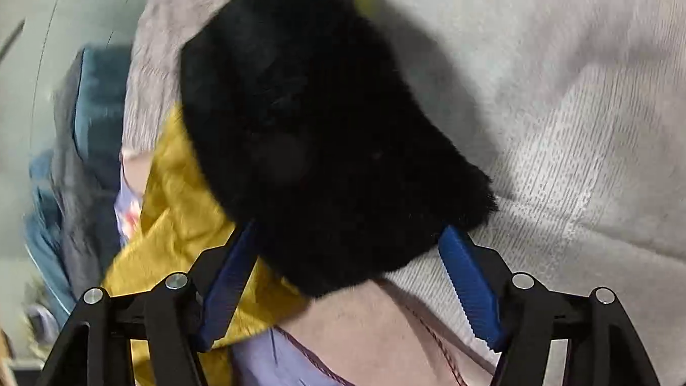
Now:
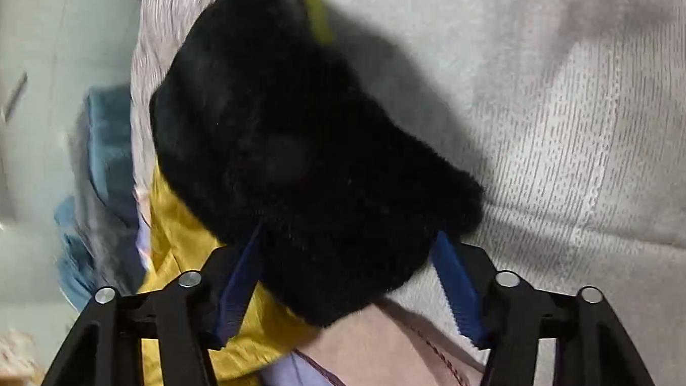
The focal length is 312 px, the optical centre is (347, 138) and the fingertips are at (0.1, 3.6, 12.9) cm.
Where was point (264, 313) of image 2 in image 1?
[259, 284]
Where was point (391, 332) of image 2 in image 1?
[385, 308]
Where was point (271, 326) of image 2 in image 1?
[264, 295]
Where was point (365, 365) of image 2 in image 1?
[350, 343]
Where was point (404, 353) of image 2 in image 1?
[395, 331]
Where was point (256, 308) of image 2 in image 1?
[254, 277]
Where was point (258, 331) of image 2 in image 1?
[251, 298]
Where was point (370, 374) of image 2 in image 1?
[353, 353]
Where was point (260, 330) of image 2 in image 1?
[253, 298]
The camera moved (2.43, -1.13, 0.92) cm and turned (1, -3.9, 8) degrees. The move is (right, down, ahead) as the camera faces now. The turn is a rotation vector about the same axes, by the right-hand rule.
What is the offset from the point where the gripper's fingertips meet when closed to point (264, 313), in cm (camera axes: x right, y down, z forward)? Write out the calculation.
Match in image 1: (259, 284)
Lens distortion: too large to triangulate
Depth ≈ 16.3 cm
Right of the camera ≈ -5.0 cm
Down from the camera ≈ 10.7 cm
Offset = (right, down, depth) − fingertips = (-5.0, 10.7, 16.3) − (0.1, 3.6, 12.9) = (-5.1, 7.1, 3.4) cm
If I closed now, would that point be between the fingertips? no
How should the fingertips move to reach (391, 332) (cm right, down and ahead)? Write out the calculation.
Match in image 1: (385, 308)
Lens distortion: significant, but it mostly cancels in the depth
With the camera's turn undone = (385, 308) rotated by (-1, 3.9, -8) degrees = (432, 309)
Disparity in x = 432 − 391 = 41 px
Pixels from centre = 432 − 347 = 85 px
Depth = (focal length × move right − pixels from centre × move ahead) / disparity = (312 × 2.43 − 85 × 0.92) / 41 = (758.16 − 78.2) / 41 = 679.96 / 41 = 16.6 cm
Right of the camera ≈ 2.8 cm
Down from the camera ≈ 12.1 cm
Offset = (right, down, depth) − fingertips = (2.8, 12.1, 16.6) − (0.1, 3.6, 12.9) = (2.7, 8.5, 3.7) cm
If I closed now, would that point be between the fingertips? no
